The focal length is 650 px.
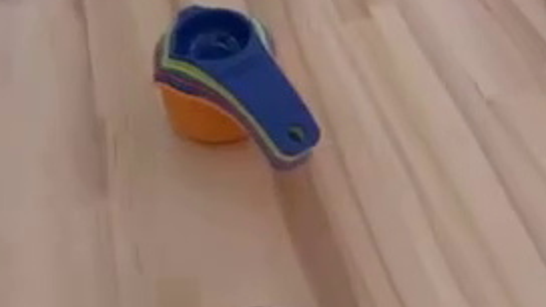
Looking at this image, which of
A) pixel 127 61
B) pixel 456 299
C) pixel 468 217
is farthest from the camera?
pixel 127 61

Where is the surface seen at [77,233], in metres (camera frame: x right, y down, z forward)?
(-0.129, 0.053, 0.415)

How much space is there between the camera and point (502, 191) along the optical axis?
0.441 m

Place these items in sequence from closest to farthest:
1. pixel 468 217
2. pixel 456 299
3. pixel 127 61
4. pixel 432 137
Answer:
1. pixel 456 299
2. pixel 468 217
3. pixel 432 137
4. pixel 127 61

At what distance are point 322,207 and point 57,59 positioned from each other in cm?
25.6

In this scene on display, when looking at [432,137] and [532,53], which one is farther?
[532,53]

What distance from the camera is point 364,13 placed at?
563 millimetres

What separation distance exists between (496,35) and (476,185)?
0.520 ft

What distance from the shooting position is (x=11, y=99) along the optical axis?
19.63 inches

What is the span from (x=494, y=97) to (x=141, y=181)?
26.4cm

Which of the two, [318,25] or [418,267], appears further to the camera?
[318,25]

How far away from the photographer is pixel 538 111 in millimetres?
490

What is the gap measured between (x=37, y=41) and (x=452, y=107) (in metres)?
0.337

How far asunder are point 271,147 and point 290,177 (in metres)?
0.056

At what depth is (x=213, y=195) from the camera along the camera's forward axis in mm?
437

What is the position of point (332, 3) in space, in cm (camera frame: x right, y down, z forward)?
(4.8, -12.5, 57.2)

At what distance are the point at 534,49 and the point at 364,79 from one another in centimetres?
13.7

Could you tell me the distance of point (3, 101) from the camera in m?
0.497

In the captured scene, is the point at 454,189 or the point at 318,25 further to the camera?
the point at 318,25

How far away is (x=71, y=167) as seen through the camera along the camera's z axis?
45.3 centimetres

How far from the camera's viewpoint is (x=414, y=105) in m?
0.492

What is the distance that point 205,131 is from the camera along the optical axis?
0.457 m

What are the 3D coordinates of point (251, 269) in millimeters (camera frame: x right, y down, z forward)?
(-14, 72, 399)
